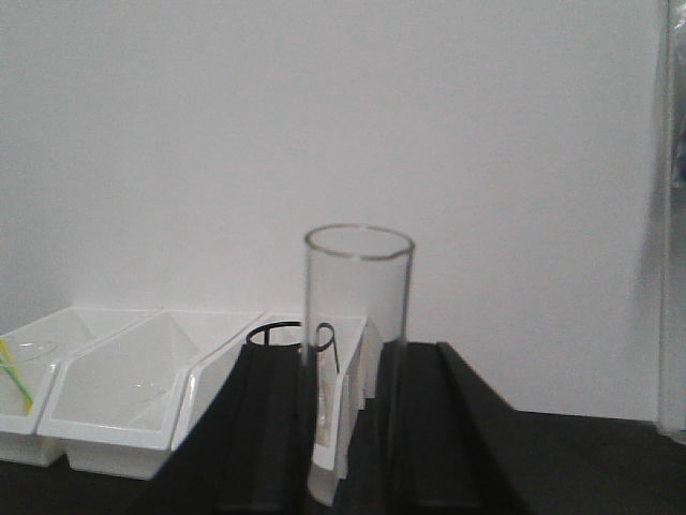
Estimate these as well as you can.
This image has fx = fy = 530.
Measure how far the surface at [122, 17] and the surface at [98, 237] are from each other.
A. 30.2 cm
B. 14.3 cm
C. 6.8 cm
A
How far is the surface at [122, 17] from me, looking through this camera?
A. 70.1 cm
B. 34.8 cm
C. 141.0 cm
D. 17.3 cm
A
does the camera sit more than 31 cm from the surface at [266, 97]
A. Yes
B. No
A
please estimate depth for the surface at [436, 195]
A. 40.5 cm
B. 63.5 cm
B
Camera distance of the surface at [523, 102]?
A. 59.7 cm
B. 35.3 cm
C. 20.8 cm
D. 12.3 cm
A
